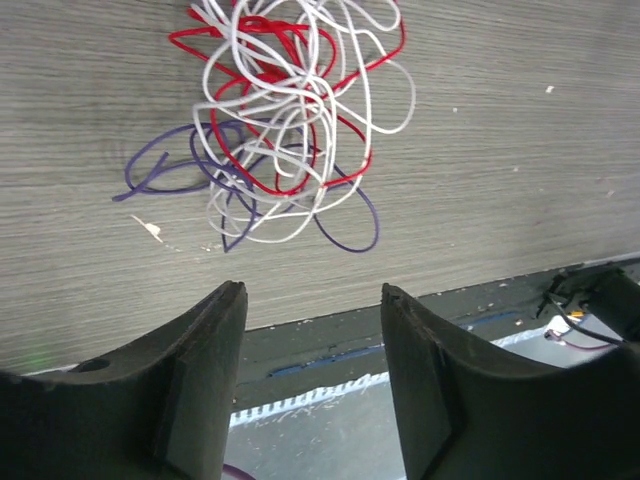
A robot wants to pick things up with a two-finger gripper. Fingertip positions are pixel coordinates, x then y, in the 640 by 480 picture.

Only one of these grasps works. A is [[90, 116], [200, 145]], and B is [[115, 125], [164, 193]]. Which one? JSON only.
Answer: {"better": "B", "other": "blocked"}

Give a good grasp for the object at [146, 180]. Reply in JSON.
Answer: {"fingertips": [[103, 143], [162, 166]]}

